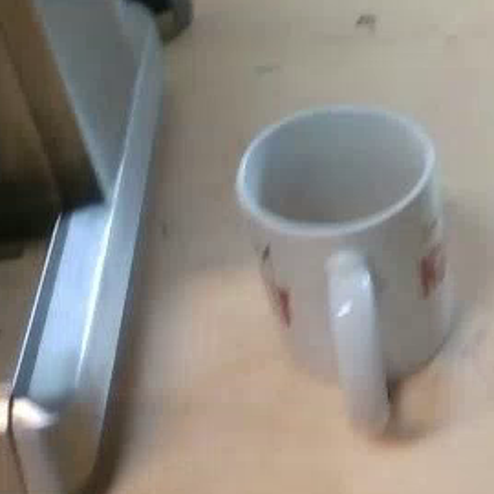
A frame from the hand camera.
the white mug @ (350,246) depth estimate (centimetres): 42.7
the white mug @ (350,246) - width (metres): 0.075
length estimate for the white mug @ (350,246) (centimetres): 13.8
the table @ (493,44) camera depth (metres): 0.667
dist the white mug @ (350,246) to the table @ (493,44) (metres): 0.274
